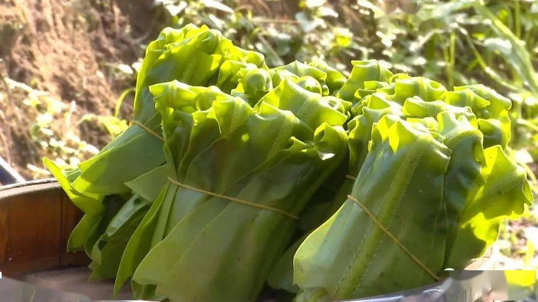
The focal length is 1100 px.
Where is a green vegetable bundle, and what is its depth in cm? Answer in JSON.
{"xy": [414, 192], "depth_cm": 100.2}
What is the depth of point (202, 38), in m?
1.270
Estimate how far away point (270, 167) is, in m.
1.117
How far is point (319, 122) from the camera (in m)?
1.118
